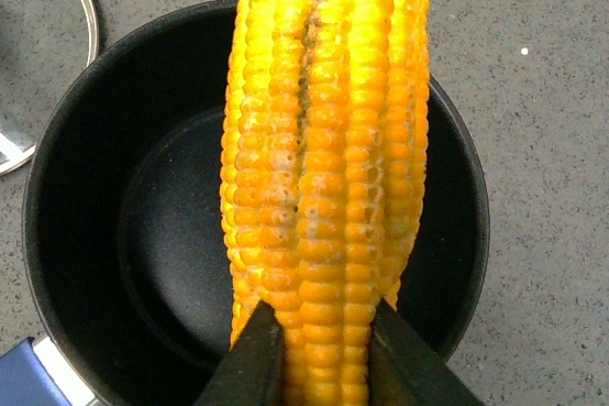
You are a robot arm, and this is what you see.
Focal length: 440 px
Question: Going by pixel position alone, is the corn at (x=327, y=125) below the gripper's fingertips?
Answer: no

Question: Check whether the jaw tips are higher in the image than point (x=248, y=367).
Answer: yes

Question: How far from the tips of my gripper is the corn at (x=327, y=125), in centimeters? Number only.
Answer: 4.0

